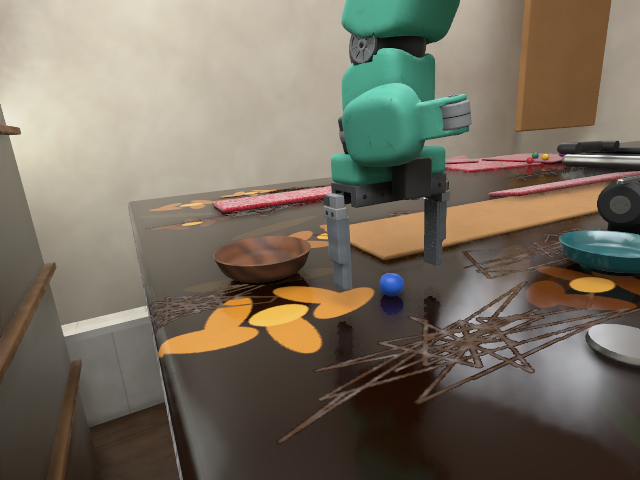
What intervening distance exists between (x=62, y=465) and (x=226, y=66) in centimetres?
166.8

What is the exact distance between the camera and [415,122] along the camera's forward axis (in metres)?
0.296

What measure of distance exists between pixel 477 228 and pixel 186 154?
155.1cm

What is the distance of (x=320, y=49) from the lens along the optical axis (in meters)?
2.018

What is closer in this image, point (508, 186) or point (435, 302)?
point (435, 302)

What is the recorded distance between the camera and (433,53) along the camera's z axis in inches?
92.79

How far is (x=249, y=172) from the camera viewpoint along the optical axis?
1987mm

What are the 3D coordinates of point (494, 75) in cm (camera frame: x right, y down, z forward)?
(120.7, -113.8, 263.1)

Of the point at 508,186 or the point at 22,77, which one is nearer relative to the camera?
the point at 508,186

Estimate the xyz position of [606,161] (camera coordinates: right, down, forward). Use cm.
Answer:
(94.3, -25.8, 125.2)

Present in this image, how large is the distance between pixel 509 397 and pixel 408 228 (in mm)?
417

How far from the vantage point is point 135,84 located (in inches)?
65.63

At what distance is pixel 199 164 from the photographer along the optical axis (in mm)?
1863

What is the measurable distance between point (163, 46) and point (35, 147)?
68.3 cm

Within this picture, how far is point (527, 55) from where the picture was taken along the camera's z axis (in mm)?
1939

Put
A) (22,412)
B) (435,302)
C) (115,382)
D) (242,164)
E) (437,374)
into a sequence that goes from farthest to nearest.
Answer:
(242,164) > (115,382) > (22,412) > (435,302) > (437,374)

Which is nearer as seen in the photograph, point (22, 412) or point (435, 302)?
point (435, 302)

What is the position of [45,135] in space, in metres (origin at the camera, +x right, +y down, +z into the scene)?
(-1.126, -0.429, 1.561)

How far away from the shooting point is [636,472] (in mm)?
194

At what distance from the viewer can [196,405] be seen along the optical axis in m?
0.262

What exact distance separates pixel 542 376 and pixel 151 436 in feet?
4.282

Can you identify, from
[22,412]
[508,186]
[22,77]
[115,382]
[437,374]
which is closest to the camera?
[437,374]

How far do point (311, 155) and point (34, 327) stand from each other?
1.570 m
